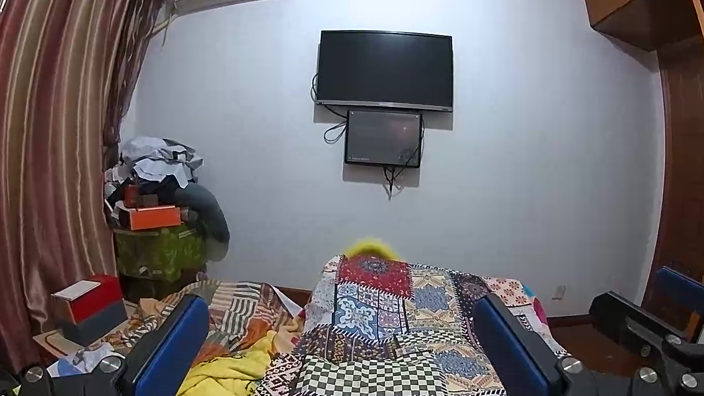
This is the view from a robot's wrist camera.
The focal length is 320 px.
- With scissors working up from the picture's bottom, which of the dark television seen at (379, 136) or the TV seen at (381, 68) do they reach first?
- The dark television.
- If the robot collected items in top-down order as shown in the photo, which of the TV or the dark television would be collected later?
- The dark television.
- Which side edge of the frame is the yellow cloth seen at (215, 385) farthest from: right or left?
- Right.
